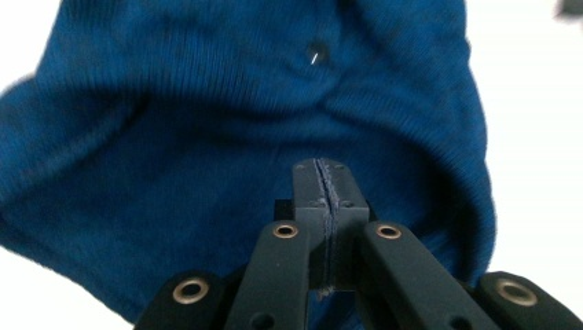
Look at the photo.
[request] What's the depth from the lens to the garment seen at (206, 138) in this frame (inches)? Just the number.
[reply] 6.6
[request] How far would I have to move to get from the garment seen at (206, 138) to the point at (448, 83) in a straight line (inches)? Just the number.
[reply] 5.6
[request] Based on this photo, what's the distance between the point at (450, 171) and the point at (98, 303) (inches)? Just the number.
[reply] 7.5
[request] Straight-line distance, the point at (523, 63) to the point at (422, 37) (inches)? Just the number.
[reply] 2.6
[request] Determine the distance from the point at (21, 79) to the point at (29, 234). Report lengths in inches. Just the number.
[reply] 3.3
